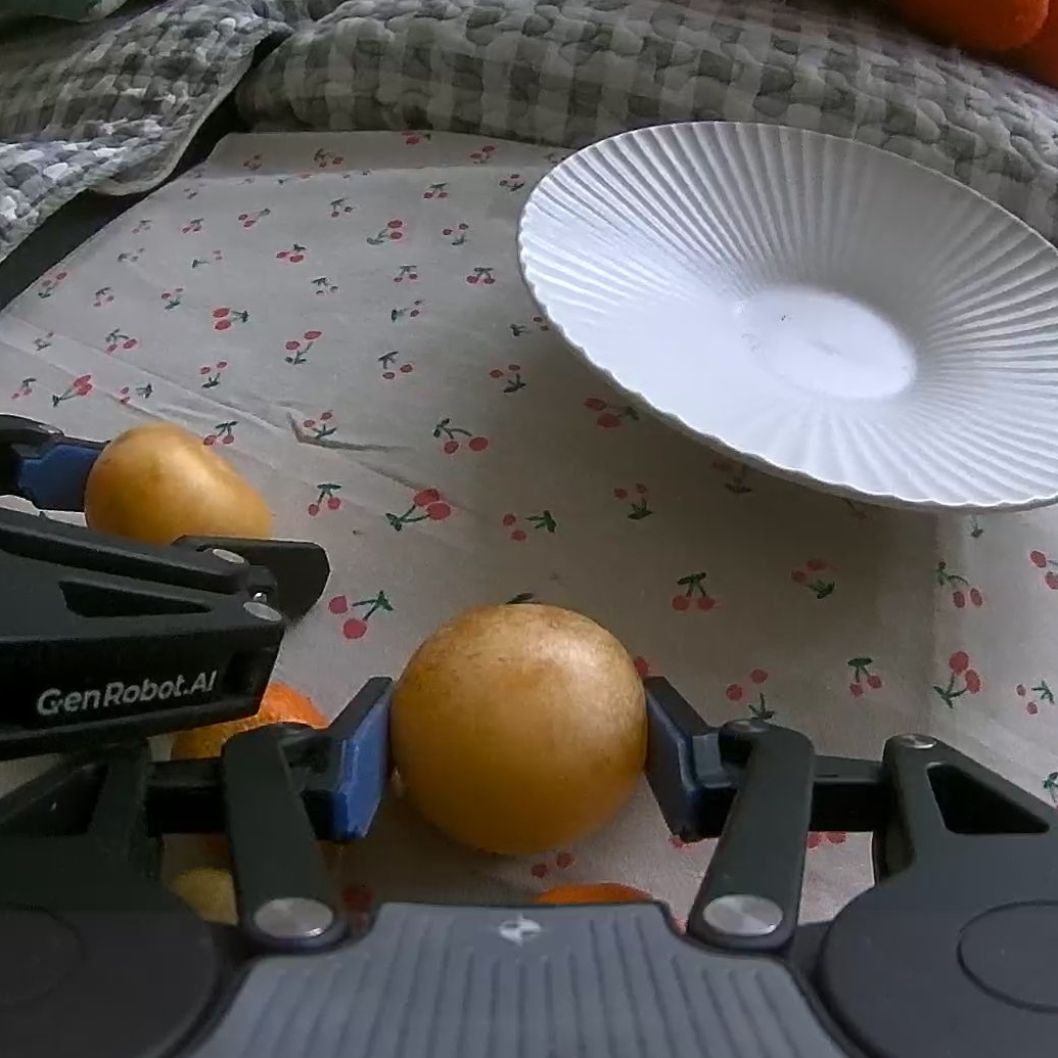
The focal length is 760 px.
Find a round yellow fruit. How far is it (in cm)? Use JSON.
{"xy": [519, 711], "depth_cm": 11.8}
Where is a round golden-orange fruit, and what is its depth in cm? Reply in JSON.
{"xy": [155, 486], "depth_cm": 15.6}
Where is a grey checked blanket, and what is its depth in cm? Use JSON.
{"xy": [536, 52], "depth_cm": 32.6}
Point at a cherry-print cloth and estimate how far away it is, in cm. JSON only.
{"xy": [320, 302], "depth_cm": 27.5}
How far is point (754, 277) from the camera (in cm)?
26.4
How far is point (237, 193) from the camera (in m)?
0.33
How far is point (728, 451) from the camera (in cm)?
16.6
